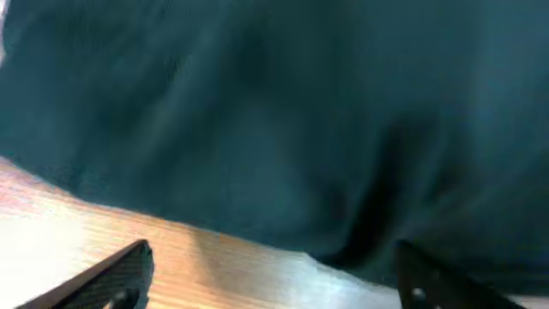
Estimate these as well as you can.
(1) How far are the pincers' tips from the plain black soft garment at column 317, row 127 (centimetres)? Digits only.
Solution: 5
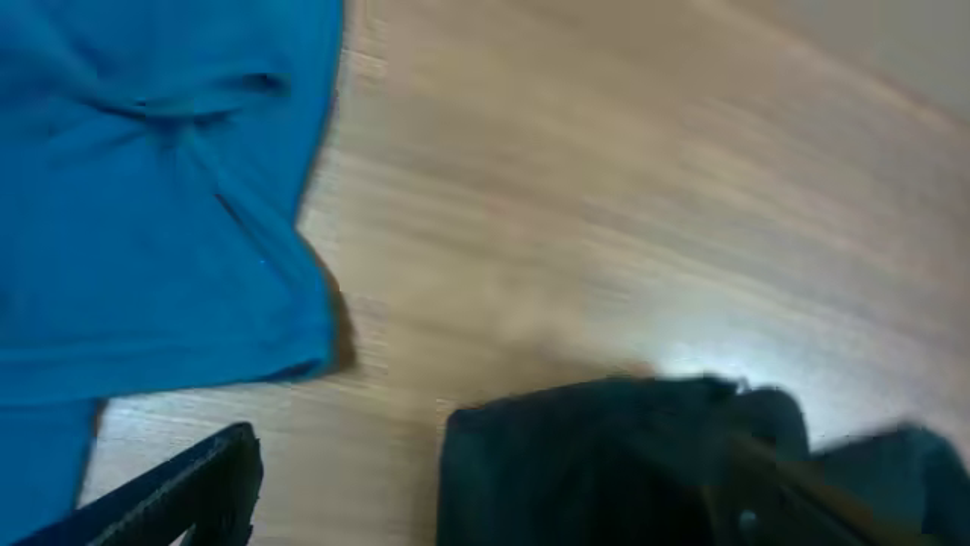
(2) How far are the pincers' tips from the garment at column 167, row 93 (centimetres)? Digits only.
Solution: 24
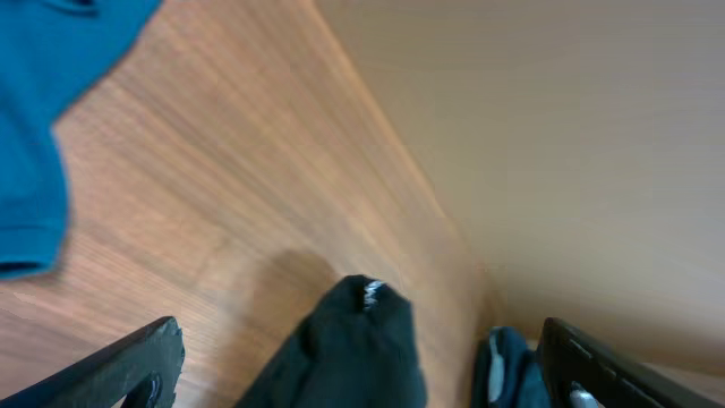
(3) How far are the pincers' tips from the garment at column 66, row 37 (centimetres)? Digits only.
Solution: 24
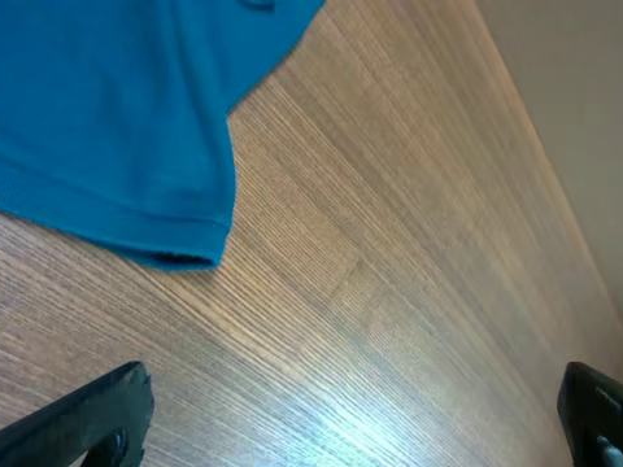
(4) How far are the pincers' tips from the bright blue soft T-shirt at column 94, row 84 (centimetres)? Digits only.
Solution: 17
